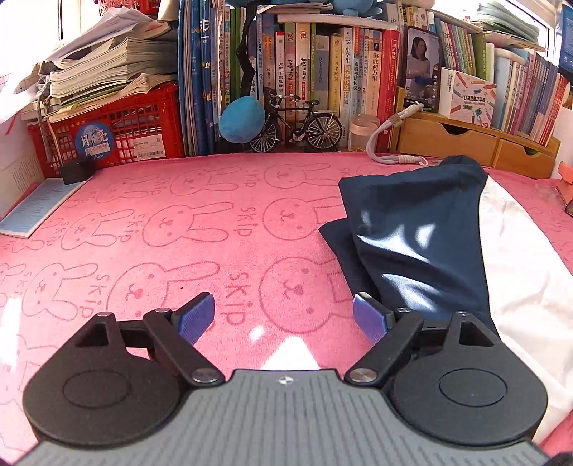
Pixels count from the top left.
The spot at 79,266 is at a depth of 8.7 inches.
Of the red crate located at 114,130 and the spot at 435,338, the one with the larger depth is the red crate located at 114,130.
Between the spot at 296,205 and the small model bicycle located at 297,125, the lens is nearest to the spot at 296,205.
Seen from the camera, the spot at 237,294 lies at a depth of 8.2 inches.
